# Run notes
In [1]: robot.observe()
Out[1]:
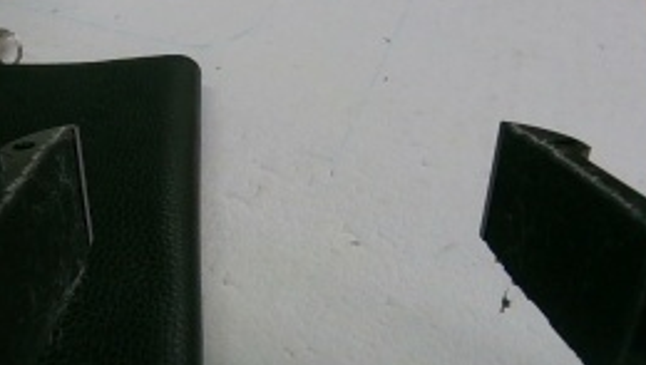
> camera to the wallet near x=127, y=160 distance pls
About 180 mm
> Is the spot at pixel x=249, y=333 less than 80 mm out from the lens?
No
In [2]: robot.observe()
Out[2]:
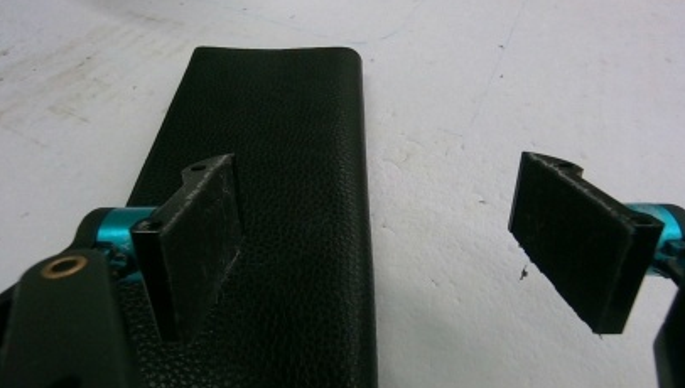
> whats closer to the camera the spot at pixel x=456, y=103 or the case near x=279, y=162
The case near x=279, y=162
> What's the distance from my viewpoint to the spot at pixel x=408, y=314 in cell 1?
About 171 mm
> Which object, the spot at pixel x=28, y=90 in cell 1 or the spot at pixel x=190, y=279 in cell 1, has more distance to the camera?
The spot at pixel x=28, y=90 in cell 1
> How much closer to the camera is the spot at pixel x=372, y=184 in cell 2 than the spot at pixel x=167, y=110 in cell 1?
32 mm
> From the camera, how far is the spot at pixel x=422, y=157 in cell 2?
About 179 mm
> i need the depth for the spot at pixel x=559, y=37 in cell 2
About 247 mm
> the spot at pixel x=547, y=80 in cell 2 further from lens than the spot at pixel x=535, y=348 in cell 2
Yes
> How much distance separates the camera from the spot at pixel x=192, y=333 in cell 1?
About 141 mm
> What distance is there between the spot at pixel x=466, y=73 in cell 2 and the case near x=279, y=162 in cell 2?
About 137 mm
